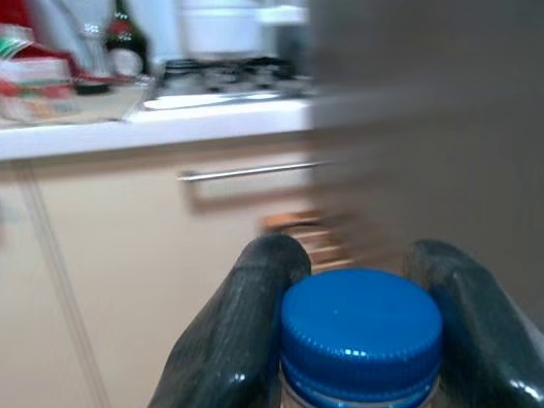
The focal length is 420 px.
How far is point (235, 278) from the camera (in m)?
0.075
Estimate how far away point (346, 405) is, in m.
0.064
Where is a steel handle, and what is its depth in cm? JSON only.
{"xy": [189, 176], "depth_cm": 56.9}
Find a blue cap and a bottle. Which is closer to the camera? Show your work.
Blue cap: at (363, 329), depth ≈ 6.7 cm
Bottle: at (125, 38), depth ≈ 84.3 cm
Depths: 6.7 < 84.3
Closer to the camera: blue cap
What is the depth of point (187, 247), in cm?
61.6
